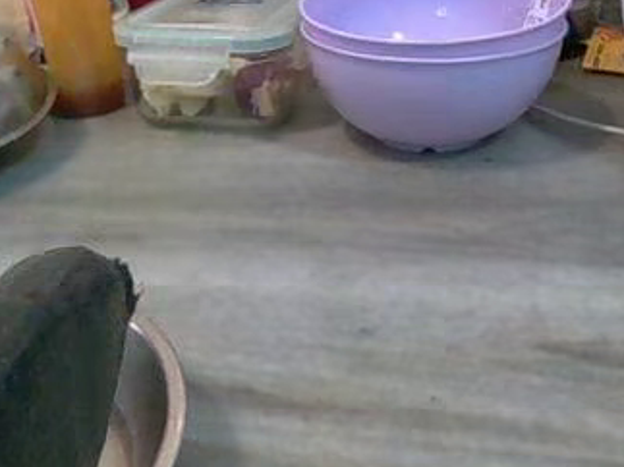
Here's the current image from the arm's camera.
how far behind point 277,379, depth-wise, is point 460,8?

About 18.9 cm

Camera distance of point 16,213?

About 38.0 cm

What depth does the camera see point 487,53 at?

About 35.9 cm

